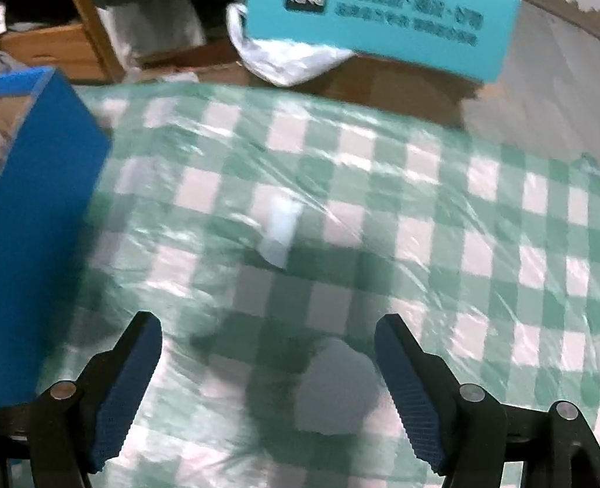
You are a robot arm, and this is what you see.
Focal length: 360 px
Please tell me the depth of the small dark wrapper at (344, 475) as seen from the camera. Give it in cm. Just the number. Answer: no small dark wrapper in this image
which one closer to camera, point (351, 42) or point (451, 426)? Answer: point (451, 426)
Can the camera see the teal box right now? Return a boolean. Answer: true
